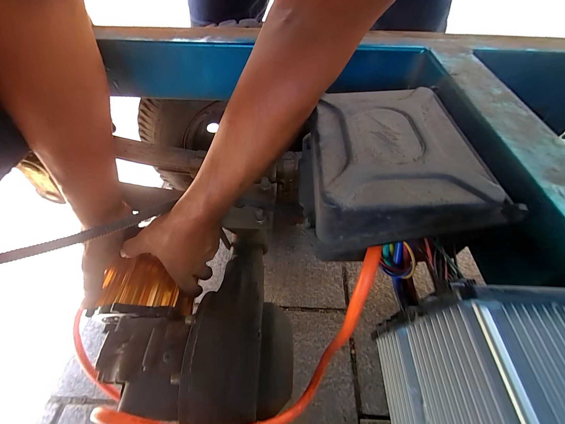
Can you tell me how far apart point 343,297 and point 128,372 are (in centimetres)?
48.8

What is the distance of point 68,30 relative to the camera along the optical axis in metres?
0.212

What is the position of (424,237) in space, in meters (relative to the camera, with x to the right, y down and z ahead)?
(0.098, 0.018, 0.166)

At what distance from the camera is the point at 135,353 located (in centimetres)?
29.5

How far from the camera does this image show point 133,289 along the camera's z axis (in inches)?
12.91

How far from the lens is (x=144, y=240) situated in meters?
0.322

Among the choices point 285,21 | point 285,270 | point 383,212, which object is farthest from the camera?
point 285,270

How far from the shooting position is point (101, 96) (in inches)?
10.39

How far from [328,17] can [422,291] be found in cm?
66.9

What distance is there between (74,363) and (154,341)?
1.474ft

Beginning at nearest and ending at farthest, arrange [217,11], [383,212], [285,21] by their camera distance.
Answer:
[383,212] < [285,21] < [217,11]

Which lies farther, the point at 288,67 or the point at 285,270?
the point at 285,270

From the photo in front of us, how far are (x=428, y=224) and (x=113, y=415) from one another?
1.026 feet

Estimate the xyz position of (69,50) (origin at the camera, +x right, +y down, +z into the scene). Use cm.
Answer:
(-19.2, -14.6, 21.8)

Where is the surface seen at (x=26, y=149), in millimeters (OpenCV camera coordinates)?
(-271, -66, 256)

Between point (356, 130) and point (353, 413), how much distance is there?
567mm

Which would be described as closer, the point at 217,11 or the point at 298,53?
the point at 298,53

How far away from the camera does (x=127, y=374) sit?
0.929 ft

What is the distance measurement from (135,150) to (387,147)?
1.393 feet

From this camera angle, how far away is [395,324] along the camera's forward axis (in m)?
0.159

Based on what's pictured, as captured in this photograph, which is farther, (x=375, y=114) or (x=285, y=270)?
(x=285, y=270)

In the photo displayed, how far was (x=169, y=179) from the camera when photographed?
0.604 m

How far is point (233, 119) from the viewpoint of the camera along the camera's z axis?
0.701 ft
